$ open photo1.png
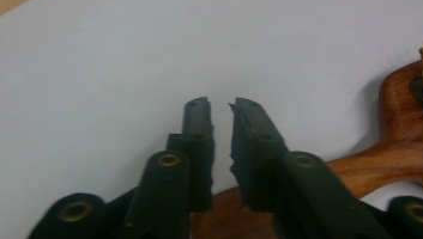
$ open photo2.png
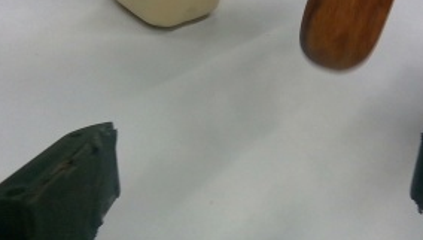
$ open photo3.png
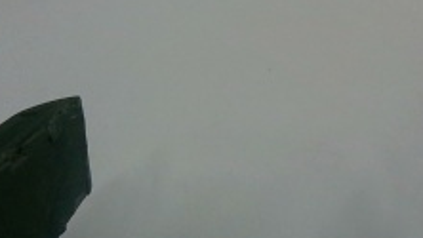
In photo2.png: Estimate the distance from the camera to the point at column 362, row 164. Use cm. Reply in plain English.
Roughly 21.5 centimetres.
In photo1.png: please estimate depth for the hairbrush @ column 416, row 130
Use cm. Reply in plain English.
It's about 12.4 centimetres away.
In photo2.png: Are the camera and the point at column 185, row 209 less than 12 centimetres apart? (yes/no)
No.
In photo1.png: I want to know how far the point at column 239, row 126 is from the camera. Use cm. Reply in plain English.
About 9.7 centimetres from the camera.
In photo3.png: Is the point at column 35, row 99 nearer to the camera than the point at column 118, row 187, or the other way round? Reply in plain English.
The point at column 118, row 187 is the nearer one.
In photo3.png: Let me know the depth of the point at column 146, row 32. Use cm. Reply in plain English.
Approximately 24.0 centimetres.
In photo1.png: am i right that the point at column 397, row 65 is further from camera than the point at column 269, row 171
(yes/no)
Yes.
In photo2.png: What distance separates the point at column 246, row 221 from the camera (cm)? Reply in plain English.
Roughly 17.5 centimetres.
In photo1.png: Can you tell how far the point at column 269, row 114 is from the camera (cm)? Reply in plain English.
Close to 15.2 centimetres.
